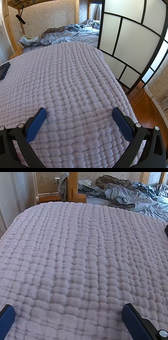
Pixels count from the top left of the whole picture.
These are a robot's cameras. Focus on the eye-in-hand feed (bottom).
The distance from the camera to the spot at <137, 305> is 11.8 cm.
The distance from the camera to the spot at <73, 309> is 11.1 cm.
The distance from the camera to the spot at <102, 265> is 14.8 cm.
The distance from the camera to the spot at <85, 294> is 12.2 cm.
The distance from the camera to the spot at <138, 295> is 12.5 cm.
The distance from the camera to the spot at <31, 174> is 157.0 cm.
